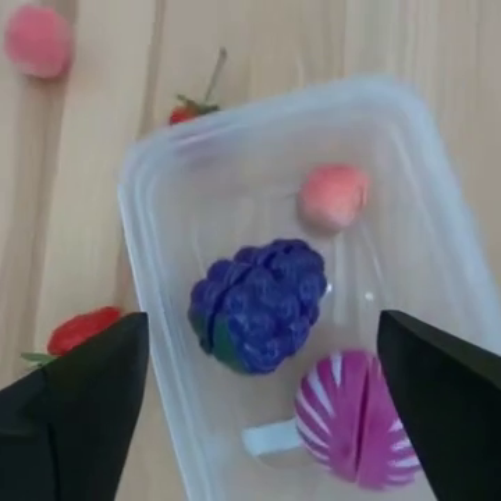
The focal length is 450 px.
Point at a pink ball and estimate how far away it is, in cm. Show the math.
Position in the image: (38, 41)
Opposite edges: (4, 42), (73, 42)
Apparent size = 73 - 4 = 69 px
Real size ≈ 3.2 cm
Depth = focal length × real size / apparent size = 450 × 3.2 / 69 = 20.9 cm
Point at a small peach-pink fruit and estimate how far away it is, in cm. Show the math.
Position in the image: (331, 196)
Opposite edges: (298, 198), (366, 198)
Apparent size = 366 - 298 = 68 px
Real size ≈ 2.9 cm
Depth = focal length × real size / apparent size = 450 × 2.9 / 68 = 19.2 cm
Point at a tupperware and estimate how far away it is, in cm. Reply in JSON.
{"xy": [384, 265], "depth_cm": 21.2}
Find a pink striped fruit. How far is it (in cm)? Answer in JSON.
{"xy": [356, 419], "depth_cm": 16.5}
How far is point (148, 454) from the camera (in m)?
0.209
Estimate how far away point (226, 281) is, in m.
0.172
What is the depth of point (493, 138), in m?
0.217
